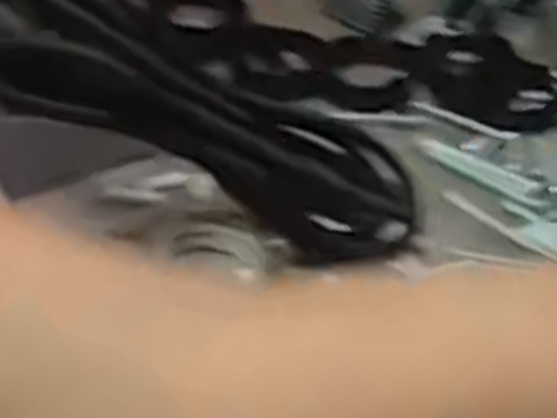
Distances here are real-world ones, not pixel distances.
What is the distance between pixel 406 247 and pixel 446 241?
1.8cm

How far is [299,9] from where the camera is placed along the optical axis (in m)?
0.58

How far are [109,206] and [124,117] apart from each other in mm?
81

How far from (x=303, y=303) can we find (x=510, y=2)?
48.8 centimetres

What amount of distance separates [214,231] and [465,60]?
200mm

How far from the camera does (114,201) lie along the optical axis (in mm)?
454

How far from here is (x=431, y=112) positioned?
525 millimetres

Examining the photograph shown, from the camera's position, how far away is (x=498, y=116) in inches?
20.65

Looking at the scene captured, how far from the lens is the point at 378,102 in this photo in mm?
522

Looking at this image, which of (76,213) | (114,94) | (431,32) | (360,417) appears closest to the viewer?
(360,417)

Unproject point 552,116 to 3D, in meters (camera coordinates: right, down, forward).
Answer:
(0.144, -0.049, 0.526)

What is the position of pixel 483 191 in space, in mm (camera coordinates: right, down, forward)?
(99, -8, 484)

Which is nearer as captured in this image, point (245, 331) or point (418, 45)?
point (245, 331)

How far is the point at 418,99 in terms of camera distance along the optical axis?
53.2 centimetres

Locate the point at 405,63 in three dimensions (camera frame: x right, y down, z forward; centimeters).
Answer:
(6.9, -7.9, 54.8)

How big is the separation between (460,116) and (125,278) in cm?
38.1

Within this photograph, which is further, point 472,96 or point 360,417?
point 472,96

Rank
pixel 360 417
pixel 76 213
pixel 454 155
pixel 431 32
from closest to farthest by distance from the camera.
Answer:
pixel 360 417 < pixel 76 213 < pixel 454 155 < pixel 431 32

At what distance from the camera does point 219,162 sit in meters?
0.40

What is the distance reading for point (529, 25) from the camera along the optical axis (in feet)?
1.99

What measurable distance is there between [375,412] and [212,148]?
0.24m

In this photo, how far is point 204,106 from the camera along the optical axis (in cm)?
38.4

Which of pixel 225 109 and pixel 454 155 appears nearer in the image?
pixel 225 109
